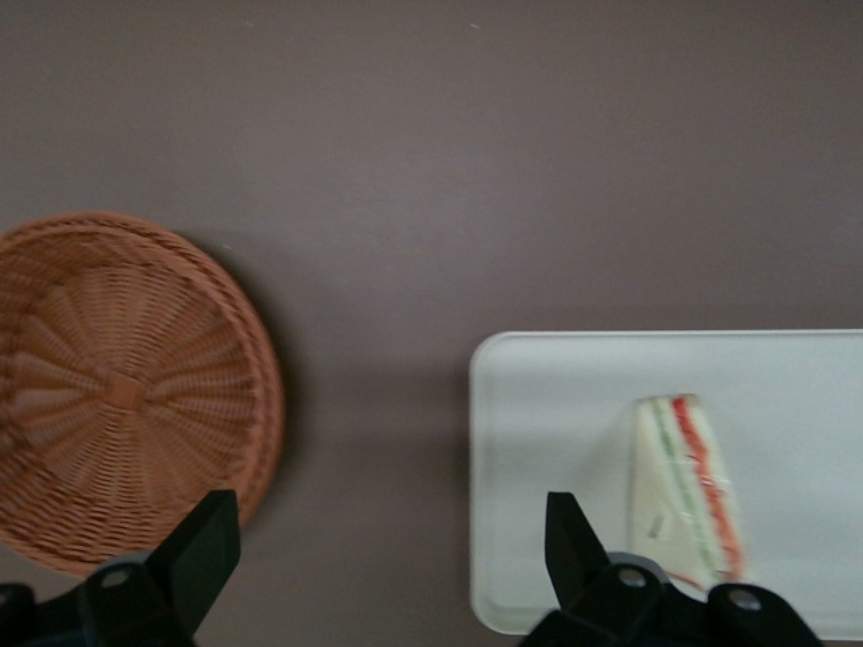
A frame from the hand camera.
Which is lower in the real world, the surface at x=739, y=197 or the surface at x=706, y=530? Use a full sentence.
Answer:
Of the surface at x=739, y=197 and the surface at x=706, y=530, the surface at x=739, y=197 is lower.
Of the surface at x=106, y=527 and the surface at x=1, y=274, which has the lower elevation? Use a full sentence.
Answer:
Of the surface at x=106, y=527 and the surface at x=1, y=274, the surface at x=106, y=527 is lower.
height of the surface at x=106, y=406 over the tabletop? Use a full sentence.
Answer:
Measured up from the tabletop, the surface at x=106, y=406 is at 1.5 cm.
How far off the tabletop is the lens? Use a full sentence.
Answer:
The lens's height over the tabletop is 43.8 cm.
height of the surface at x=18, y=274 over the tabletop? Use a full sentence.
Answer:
Relative to the tabletop, the height of the surface at x=18, y=274 is 3.7 cm.
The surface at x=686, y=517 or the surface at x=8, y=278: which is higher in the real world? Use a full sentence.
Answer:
Of the surface at x=686, y=517 and the surface at x=8, y=278, the surface at x=686, y=517 is higher.
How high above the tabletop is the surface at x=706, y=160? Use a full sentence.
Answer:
Measured up from the tabletop, the surface at x=706, y=160 is at 0.0 cm.
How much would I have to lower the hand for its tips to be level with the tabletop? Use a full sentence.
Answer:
The tool tip's height over the tabletop is 28.1 cm.
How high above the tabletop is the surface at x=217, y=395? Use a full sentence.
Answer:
Measured up from the tabletop, the surface at x=217, y=395 is at 1.5 cm.
